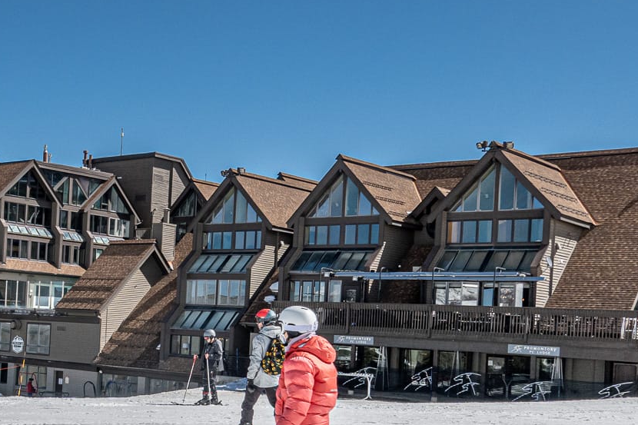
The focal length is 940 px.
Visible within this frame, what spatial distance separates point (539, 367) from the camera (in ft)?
101

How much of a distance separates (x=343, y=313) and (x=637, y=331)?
9.39 m

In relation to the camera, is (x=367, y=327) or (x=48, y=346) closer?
(x=367, y=327)

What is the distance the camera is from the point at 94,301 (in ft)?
143

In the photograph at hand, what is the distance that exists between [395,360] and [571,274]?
6.89 metres

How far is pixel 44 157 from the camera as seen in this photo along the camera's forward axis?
5851 centimetres

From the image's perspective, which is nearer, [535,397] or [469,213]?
[535,397]

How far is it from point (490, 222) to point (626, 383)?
9090 mm

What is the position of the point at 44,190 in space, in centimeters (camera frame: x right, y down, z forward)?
(-1499, -125, 5045)

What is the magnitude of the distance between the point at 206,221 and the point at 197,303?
3890 mm

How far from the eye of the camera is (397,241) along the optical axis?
3772 centimetres

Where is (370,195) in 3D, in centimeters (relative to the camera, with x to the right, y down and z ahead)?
(194, -61, 3725)

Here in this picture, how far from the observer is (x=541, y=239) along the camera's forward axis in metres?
34.3

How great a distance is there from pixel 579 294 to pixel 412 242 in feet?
24.9

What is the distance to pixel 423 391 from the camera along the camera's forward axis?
3062cm

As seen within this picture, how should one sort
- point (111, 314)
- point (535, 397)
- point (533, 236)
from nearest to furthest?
1. point (535, 397)
2. point (533, 236)
3. point (111, 314)

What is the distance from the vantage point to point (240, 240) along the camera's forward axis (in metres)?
41.3

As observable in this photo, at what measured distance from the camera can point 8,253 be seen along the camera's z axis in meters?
47.9

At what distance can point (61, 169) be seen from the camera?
50.9m

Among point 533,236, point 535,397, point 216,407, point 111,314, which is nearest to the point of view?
point 216,407

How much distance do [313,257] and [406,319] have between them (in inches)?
308

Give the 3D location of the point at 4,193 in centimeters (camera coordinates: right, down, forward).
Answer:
(-1641, -108, 4779)
